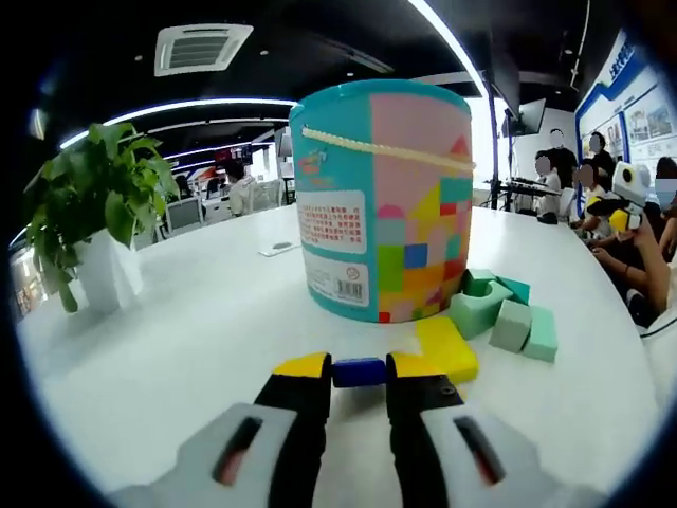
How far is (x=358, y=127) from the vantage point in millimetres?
138

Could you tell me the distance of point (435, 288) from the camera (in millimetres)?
185

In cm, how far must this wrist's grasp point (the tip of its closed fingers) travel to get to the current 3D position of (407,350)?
6.2

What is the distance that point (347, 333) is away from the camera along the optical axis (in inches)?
7.30

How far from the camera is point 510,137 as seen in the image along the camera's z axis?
124.3cm

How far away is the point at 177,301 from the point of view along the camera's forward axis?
0.777 feet

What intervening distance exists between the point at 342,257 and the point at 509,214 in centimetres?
73.6

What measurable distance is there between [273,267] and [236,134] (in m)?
6.689

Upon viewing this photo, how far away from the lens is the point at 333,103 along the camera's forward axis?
0.445 feet

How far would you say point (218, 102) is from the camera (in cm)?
255.1

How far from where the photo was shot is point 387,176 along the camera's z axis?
0.147 m

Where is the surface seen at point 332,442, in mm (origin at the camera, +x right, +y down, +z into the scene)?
(-12, 104, 92)

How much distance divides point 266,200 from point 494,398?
8.527 feet

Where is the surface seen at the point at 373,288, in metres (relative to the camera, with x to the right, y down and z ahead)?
(0.017, 0.026, 0.182)

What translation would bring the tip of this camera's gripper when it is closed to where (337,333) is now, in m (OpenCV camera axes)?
(-0.011, 0.016, 0.062)

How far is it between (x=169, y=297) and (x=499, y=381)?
0.401m

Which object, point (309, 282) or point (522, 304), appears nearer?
point (522, 304)

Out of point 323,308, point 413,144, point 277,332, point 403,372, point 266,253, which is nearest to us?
point 403,372

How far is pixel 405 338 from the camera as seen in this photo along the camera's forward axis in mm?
174

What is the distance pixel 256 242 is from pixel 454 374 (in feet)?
1.529

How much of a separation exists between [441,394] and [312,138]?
182 mm

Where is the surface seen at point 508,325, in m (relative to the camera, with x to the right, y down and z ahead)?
(0.118, 0.052, 0.134)

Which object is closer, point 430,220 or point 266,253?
point 430,220

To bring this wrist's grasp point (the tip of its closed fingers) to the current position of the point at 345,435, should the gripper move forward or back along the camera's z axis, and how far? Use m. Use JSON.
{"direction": "back", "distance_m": 0.027}

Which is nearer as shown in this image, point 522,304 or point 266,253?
point 522,304

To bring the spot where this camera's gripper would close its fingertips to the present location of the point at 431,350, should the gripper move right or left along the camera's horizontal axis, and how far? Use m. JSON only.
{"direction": "right", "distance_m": 0.056}

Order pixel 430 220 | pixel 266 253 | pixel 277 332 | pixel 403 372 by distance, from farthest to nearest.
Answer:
pixel 266 253, pixel 277 332, pixel 430 220, pixel 403 372
